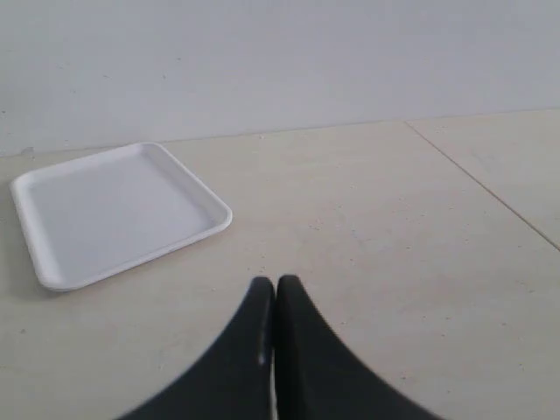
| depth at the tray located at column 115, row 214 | 0.50 meters |
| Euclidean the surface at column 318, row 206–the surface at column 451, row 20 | 0.38 meters |
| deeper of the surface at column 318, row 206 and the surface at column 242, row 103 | the surface at column 242, row 103 |
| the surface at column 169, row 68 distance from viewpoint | 0.62 meters |
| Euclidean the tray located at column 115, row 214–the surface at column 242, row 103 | 0.27 meters |
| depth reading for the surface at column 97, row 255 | 0.44 meters |
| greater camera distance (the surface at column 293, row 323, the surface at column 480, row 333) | the surface at column 480, row 333 |
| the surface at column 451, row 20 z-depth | 0.66 meters |
